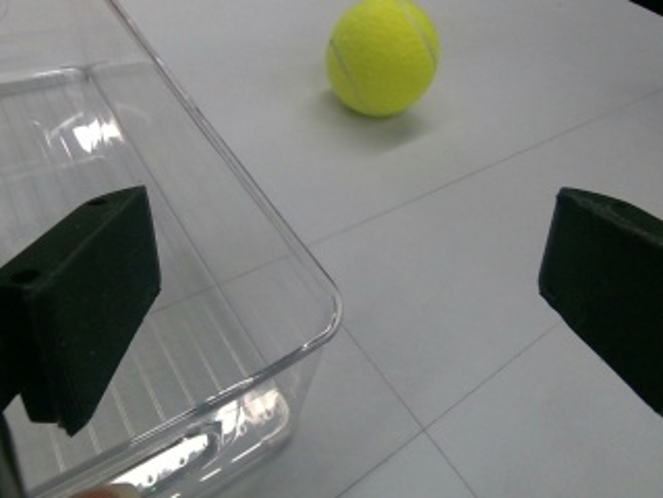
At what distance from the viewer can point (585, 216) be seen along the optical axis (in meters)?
0.084

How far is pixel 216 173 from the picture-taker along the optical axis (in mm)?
229

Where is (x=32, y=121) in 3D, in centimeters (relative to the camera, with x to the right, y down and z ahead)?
(-15.8, -6.7, 23.2)

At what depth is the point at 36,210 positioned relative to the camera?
194 mm

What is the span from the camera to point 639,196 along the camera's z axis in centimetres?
28.5

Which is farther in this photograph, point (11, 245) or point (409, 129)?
point (409, 129)

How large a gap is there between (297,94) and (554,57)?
0.250 meters

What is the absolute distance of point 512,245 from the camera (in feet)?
0.769

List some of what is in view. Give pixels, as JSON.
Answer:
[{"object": "clear plastic tray", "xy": [40, 173]}]

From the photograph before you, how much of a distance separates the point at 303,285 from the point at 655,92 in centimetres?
37.6

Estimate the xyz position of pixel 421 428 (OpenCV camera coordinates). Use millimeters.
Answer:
(32, 65, 163)

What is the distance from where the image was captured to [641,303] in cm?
7.3

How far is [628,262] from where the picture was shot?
7.5 centimetres

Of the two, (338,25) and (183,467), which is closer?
(183,467)

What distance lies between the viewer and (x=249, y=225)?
0.210m

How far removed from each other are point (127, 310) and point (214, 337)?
0.090 meters

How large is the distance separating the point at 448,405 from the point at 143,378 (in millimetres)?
111

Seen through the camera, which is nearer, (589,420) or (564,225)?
(564,225)
